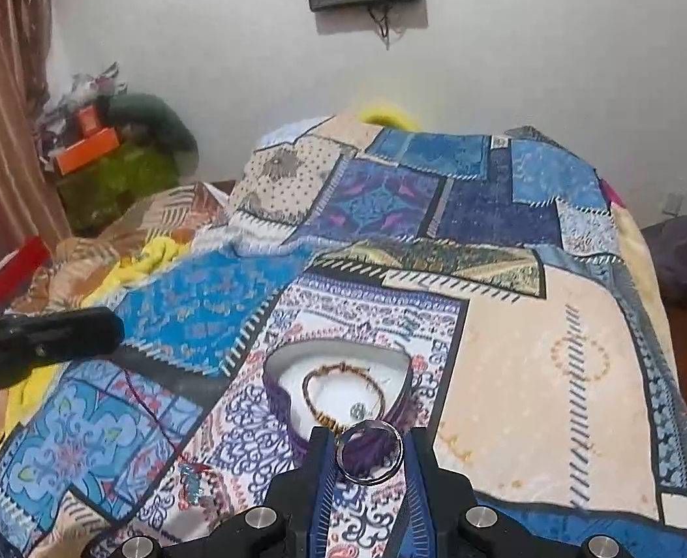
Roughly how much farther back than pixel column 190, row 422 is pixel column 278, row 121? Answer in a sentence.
Relative to the camera, pixel column 278, row 121 is deeper than pixel column 190, row 422 by 1345 mm.

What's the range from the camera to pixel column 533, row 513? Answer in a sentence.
Pixel column 533, row 513 lies at roughly 180 mm from the camera.

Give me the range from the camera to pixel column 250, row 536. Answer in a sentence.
The camera is separated from pixel column 250, row 536 by 65 mm.

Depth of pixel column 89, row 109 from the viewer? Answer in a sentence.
Relative to the camera, pixel column 89, row 109 sits at a depth of 1312 mm.

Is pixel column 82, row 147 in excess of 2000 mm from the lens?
no

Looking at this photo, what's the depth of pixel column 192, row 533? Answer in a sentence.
The depth of pixel column 192, row 533 is 192 mm.

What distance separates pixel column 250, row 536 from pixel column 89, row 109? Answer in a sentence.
The distance from pixel column 250, row 536 to pixel column 89, row 109 is 1786 mm.

